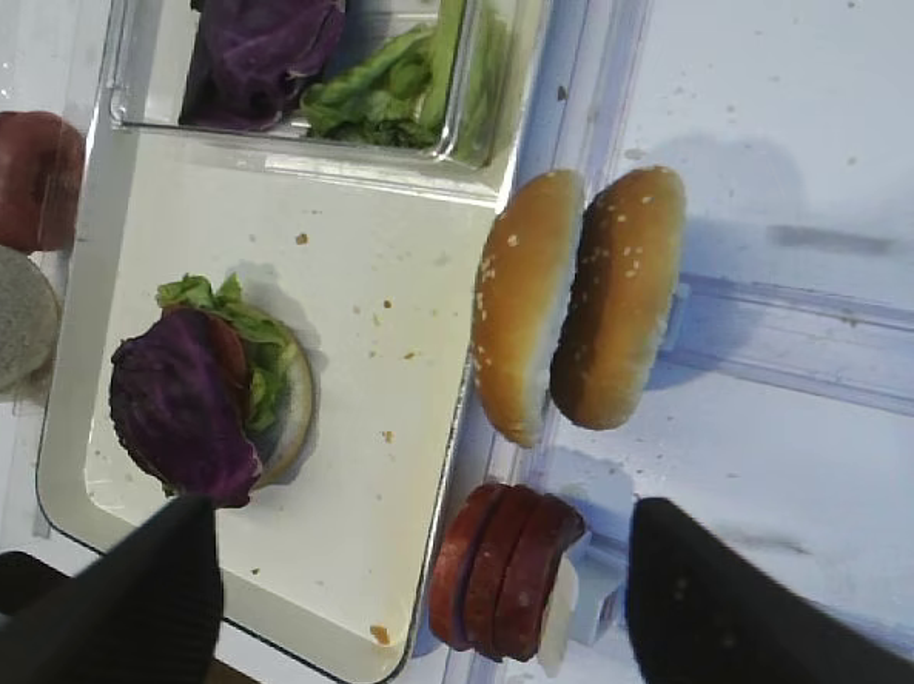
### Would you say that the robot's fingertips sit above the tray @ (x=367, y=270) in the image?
no

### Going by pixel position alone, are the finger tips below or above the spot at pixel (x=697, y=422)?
below

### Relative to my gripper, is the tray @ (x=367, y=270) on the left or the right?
left

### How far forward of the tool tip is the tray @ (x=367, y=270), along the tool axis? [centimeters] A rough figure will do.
25 cm

